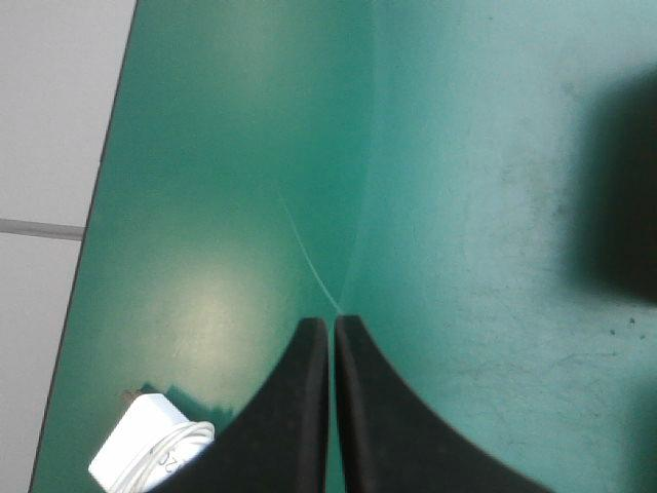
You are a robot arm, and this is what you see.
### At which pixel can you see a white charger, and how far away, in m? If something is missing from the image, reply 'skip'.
(144, 451), 0.30 metres

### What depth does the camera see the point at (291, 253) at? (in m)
About 0.34 metres.

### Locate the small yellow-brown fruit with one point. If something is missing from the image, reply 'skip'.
skip

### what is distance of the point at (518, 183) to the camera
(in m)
About 0.32 metres.

